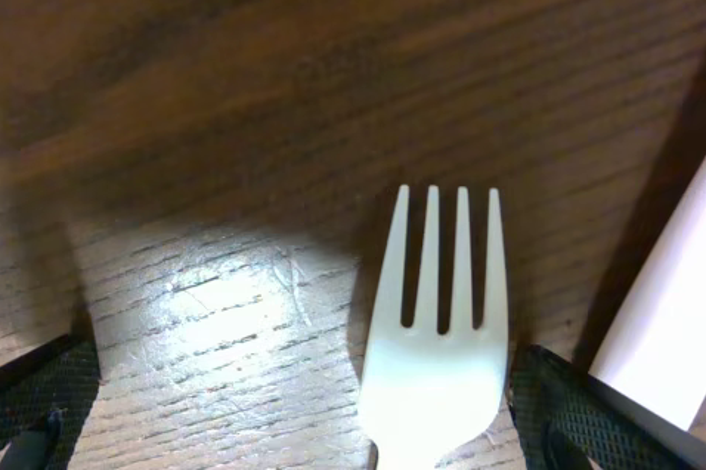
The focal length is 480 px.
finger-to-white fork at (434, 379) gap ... 26 mm.
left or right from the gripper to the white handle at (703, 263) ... Right.
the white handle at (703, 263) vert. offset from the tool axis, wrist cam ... Up: 28 mm.
